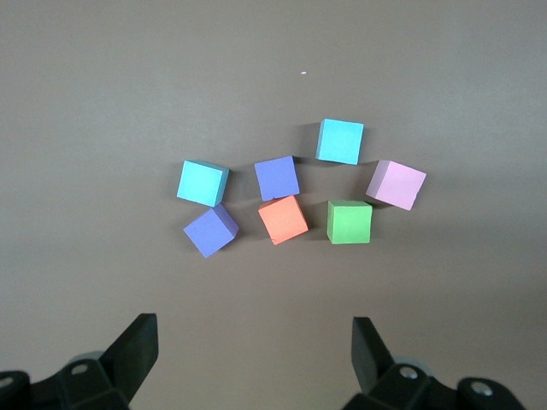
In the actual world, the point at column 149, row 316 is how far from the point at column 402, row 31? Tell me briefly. Around 56.5 centimetres.
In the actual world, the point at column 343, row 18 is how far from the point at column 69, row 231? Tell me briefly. Around 59.5 centimetres.
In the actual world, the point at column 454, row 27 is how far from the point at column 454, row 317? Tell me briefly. Around 49.6 centimetres.
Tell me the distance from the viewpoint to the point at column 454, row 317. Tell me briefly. I'd estimate 60.3 centimetres.
